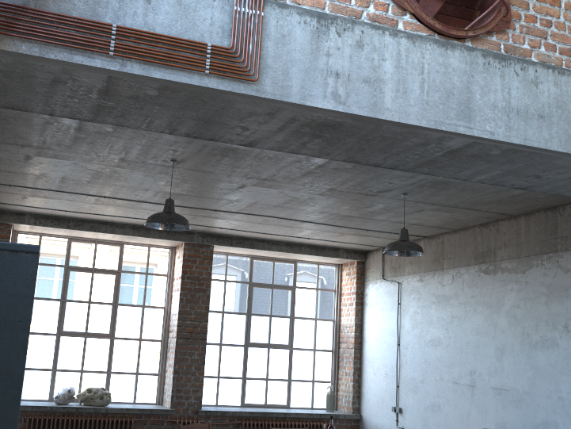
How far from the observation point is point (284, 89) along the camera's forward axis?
4441 mm

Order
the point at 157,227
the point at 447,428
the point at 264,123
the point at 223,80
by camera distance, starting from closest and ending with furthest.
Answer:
1. the point at 223,80
2. the point at 264,123
3. the point at 157,227
4. the point at 447,428

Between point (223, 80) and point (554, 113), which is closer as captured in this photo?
point (223, 80)

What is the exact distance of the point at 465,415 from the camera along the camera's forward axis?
10269 mm

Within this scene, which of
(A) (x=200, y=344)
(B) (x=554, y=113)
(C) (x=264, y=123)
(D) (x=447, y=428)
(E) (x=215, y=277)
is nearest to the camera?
(C) (x=264, y=123)

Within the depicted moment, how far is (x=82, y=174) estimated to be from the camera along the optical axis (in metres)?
8.72

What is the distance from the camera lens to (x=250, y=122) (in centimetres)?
488

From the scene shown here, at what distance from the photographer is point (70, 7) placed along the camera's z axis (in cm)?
403

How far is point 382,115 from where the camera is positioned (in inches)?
184

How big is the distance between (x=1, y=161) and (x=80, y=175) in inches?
37.5

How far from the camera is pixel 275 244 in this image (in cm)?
1311

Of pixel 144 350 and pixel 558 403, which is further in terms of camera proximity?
pixel 144 350

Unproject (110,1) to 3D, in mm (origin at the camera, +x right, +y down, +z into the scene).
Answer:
(-1038, -1263, 4121)

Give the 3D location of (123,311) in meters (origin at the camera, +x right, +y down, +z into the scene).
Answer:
(-2.95, 1.76, 12.78)

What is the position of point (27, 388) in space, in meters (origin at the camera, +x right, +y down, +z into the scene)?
(-4.41, 2.97, 12.00)

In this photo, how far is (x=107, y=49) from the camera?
13.3 ft

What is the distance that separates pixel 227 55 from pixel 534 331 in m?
6.47

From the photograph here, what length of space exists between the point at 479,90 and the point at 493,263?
18.1 ft

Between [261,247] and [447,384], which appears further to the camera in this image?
[261,247]

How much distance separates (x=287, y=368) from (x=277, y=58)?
10085 mm

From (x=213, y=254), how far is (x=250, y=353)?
79.7 inches

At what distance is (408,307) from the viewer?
12.1 metres

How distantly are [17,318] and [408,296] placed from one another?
31.5 feet
